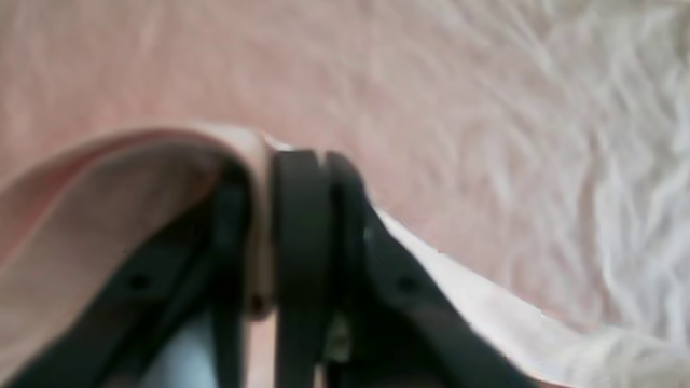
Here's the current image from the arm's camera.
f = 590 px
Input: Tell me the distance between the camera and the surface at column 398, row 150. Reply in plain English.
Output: The estimated depth of the surface at column 398, row 150 from the camera is 259 millimeters.
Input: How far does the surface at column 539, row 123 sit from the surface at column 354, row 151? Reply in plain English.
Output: The surface at column 539, row 123 lies at a distance from the surface at column 354, row 151 of about 116 millimeters.
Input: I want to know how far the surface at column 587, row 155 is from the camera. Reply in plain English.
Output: Looking through the camera, the surface at column 587, row 155 is about 327 millimeters away.
